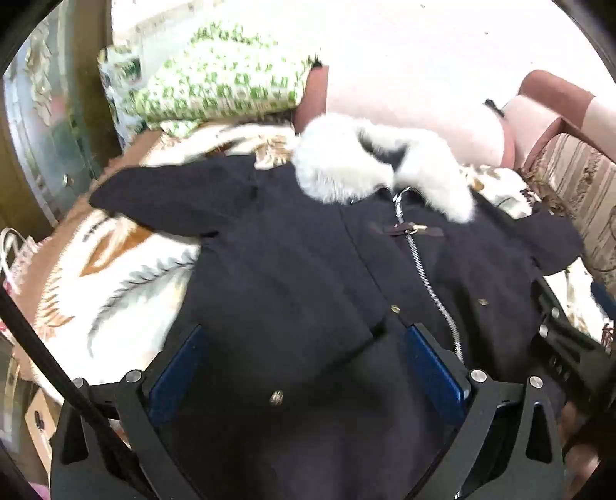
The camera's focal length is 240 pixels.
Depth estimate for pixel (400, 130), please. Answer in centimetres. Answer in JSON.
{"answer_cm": 44.3}
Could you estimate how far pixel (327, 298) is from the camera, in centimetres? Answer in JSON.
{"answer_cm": 22.2}
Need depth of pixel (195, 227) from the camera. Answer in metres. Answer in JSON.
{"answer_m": 0.264}
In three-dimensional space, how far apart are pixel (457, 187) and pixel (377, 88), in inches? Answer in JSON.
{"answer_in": 16.2}
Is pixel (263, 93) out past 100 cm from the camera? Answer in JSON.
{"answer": false}
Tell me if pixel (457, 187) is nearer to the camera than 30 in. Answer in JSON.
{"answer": true}
